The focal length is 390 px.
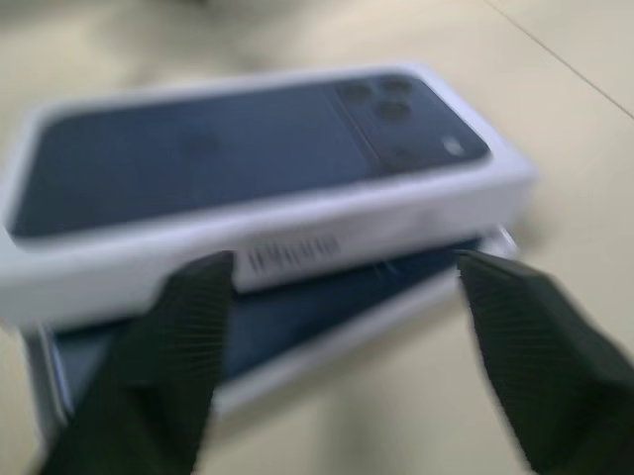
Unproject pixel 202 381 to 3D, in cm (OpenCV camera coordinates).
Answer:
(-2.1, 2.8, 7.4)

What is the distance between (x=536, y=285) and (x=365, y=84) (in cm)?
12.8

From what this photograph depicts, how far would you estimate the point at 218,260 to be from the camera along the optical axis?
94 millimetres

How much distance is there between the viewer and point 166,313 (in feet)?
0.22

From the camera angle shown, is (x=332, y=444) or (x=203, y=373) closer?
(x=203, y=373)

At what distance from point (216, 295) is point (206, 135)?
0.08 metres

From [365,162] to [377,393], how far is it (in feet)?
0.27

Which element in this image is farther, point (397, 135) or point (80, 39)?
point (80, 39)

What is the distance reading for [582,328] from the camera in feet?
0.21

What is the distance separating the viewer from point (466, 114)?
16.5cm

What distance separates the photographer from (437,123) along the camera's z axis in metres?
0.16

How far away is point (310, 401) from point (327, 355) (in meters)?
0.02

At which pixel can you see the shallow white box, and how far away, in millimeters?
(297, 372), 141 millimeters

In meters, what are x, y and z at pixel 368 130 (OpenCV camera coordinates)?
(0.022, -0.043, 0.155)

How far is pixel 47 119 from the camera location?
5.69 inches

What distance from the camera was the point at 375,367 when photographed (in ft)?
0.47

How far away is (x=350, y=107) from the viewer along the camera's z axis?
16.3cm

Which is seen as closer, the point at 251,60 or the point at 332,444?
the point at 332,444
